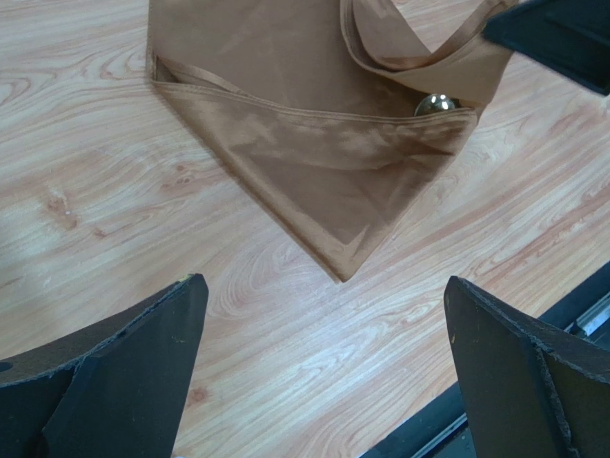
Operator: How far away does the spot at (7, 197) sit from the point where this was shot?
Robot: 32.7 centimeters or so.
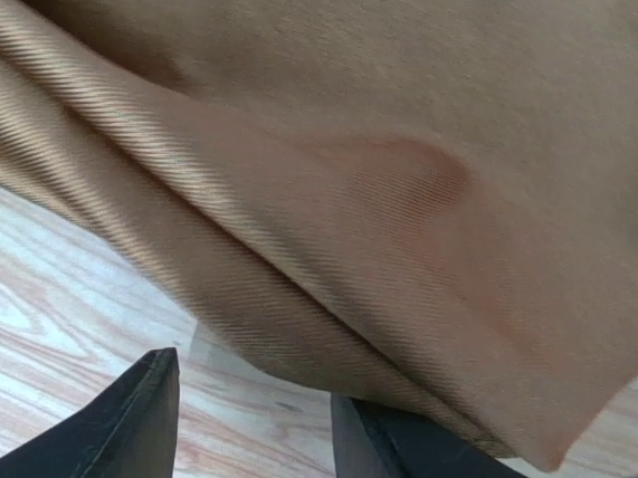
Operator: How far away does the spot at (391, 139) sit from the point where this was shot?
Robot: 13.1 centimeters or so.
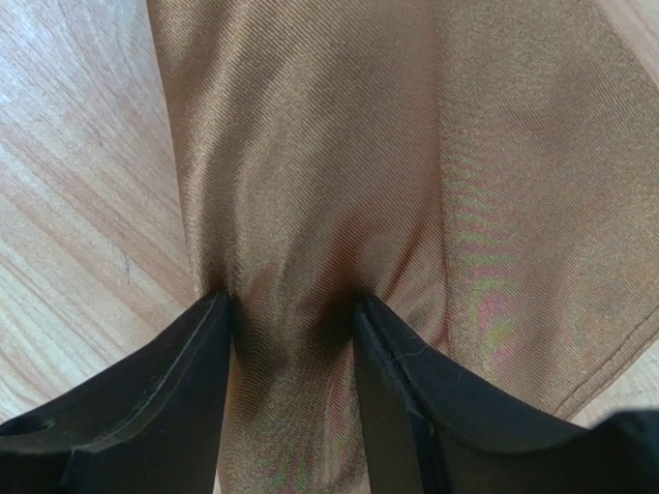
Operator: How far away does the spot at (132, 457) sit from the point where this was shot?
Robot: 6.5 centimeters or so.
